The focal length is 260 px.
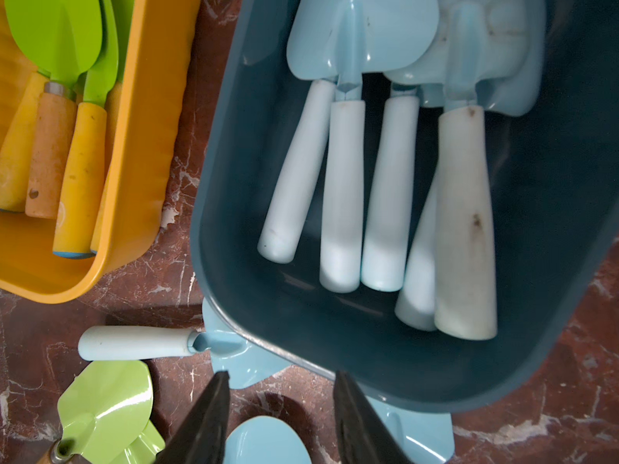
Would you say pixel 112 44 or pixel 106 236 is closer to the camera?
pixel 106 236

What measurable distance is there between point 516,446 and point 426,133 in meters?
0.208

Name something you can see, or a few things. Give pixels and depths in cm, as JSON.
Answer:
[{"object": "dark blue box", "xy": [580, 201], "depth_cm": 12.1}]

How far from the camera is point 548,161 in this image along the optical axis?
144 mm

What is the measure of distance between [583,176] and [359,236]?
0.316 ft

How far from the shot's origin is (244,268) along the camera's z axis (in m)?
0.163

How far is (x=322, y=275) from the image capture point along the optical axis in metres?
0.167

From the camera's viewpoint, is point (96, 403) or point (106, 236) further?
point (96, 403)

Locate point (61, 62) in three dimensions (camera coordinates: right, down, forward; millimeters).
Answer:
(-183, -116, 172)

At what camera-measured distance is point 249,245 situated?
0.582 ft

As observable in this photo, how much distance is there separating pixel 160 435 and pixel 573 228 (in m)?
0.314

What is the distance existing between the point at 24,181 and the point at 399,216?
27.7cm

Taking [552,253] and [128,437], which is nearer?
[552,253]

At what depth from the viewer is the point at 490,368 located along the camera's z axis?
0.127 meters

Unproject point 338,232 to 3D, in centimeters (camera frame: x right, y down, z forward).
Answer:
(1.6, 0.0, 15.7)

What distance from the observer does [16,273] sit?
0.484 ft

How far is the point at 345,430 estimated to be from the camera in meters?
0.079

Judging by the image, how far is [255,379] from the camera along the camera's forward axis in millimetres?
186
